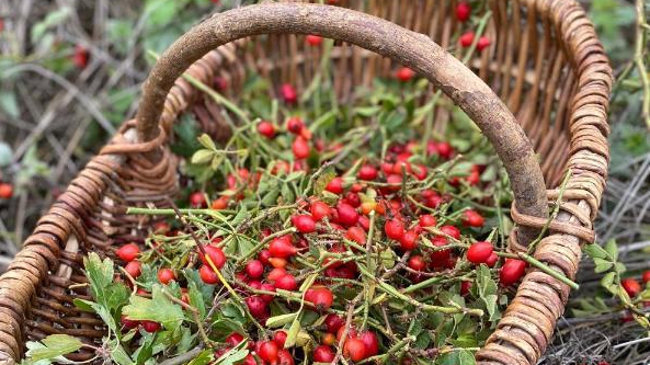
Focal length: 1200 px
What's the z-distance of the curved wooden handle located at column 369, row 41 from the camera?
59.1 cm
